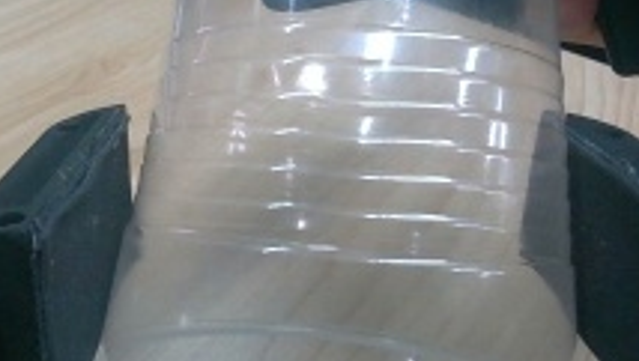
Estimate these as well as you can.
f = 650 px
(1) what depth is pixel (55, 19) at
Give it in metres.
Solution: 0.342 m.
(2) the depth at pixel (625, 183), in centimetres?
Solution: 8.3 cm.
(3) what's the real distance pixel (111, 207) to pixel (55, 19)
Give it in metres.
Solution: 0.295 m.
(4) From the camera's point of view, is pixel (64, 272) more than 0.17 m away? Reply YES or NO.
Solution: NO.
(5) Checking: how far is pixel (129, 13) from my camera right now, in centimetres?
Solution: 35.5 cm.
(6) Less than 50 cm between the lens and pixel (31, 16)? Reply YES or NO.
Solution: YES.
